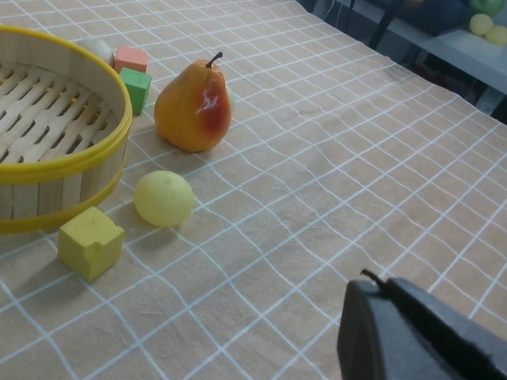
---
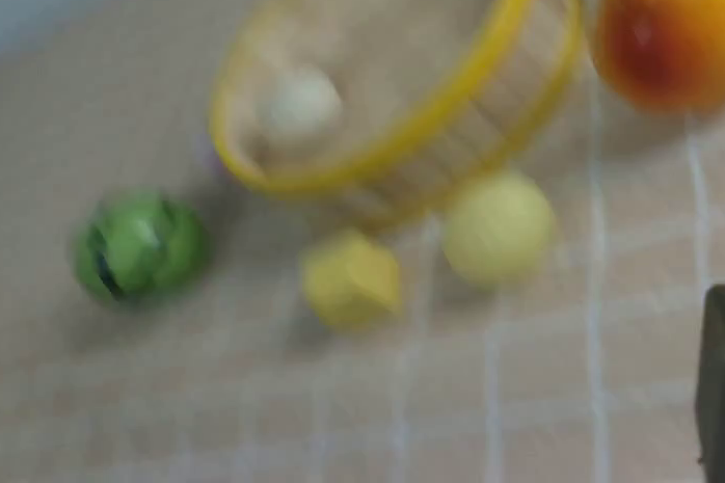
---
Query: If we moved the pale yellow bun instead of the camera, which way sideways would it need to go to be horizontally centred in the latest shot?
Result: Left
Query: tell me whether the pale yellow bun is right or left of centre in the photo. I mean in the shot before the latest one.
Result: Left
